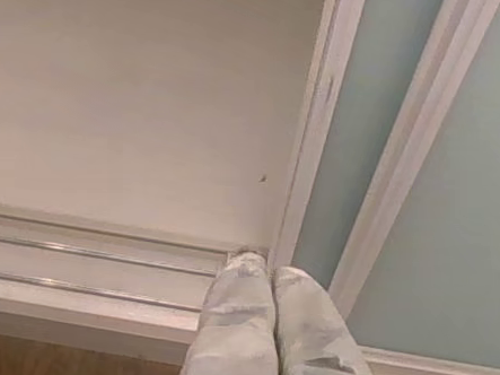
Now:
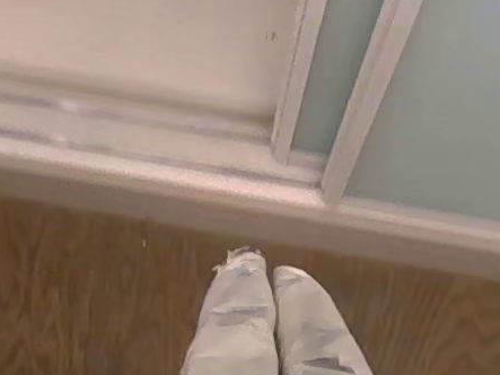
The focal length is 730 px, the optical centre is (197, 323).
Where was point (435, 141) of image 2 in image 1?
[426, 300]
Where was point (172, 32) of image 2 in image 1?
[164, 174]
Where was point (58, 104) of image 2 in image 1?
[46, 244]
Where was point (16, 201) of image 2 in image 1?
[7, 340]
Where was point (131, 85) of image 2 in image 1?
[124, 228]
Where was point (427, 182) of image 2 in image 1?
[420, 333]
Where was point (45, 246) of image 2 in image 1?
out of view
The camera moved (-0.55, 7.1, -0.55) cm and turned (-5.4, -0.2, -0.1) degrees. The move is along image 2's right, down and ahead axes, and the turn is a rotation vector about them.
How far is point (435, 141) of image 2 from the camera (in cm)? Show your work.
Same point in image 1: (426, 300)
Lens distortion: small
Corrected for the turn = (426, 300) rotated by (5.4, 0.2, 0.1) degrees = (431, 231)
Disparity in y = 231 - 141 = 90 px
Pixels from centre = 231 - 323 = -92 px
Depth = (focal length · move down - pixels from centre · move ahead) / disparity = (730 · 7.1 - (-92) · (-0.55)) / 90 = (5183 - 50.6) / 90 = 5132.4 / 90 = 57.0 cm
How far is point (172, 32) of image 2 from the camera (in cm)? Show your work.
Same point in image 1: (164, 174)
Lens distortion: small
Corrected for the turn = (164, 174) rotated by (5.4, 0.2, 0.1) degrees = (166, 101)
Disparity in y = 101 - 32 = 69 px
Pixels from centre = 101 - 323 = -222 px
Depth = (focal length · move down - pixels from centre · move ahead) / disparity = (730 · 7.1 - (-222) · (-0.55)) / 69 = (5183 - 122.1) / 69 = 5060.9 / 69 = 73.3 cm
